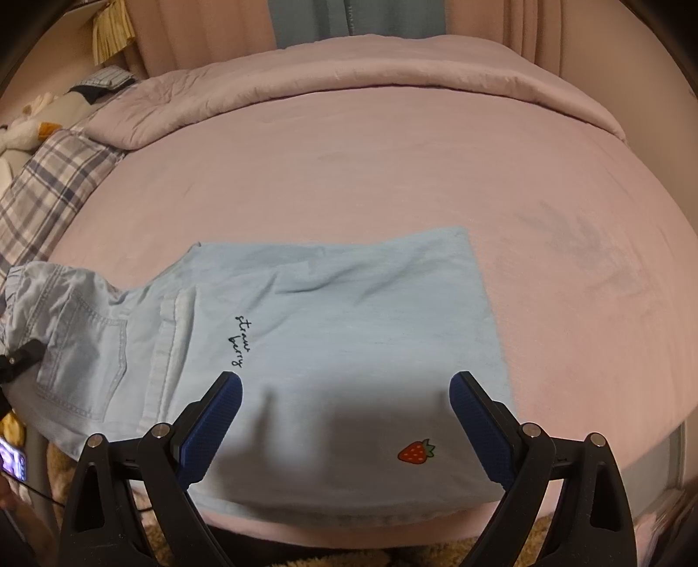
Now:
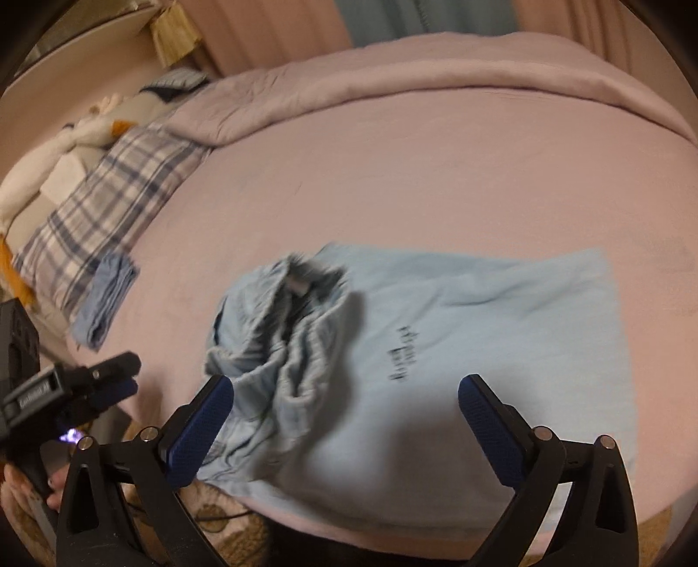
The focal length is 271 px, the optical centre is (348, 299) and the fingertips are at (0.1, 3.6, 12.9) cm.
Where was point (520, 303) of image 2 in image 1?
[355, 287]
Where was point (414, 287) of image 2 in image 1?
[252, 277]
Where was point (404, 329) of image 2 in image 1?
[238, 319]
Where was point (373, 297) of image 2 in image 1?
[221, 289]
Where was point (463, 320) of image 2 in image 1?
[297, 307]
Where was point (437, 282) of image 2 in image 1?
[273, 271]
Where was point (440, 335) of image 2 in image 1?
[274, 322]
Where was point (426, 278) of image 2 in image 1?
[266, 268]
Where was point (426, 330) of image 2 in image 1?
[260, 319]
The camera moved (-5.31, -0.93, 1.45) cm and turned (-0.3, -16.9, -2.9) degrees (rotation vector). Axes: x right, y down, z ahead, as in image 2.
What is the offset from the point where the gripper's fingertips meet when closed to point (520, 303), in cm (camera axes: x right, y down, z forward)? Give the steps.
Same point in image 1: (355, 287)
Lens distortion: too large to triangulate
Estimated depth ≈ 14.0 cm
Right of the camera ≈ 10.4 cm
Down from the camera ≈ 0.3 cm
From the fingertips = (right, down, depth) - fingertips = (10.4, 0.3, 14.0) - (0.1, 3.6, 12.9) = (10.3, -3.3, 1.1) cm
Between the fingers? no
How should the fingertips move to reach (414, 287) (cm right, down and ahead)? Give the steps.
Same point in image 1: (252, 277)
Lens distortion: too large to triangulate
Estimated depth ≈ 17.0 cm
Right of the camera = (x - centre x) × depth / focal length = (414 - 348) × 17.0 / 271 = 4.1 cm
Down from the camera = (y - centre y) × depth / focal length = (287 - 299) × 17.0 / 271 = -0.8 cm
From the fingertips = (right, down, depth) - fingertips = (4.1, -0.8, 17.0) - (0.1, 3.6, 12.9) = (4.0, -4.4, 4.1) cm
Between the fingers? no
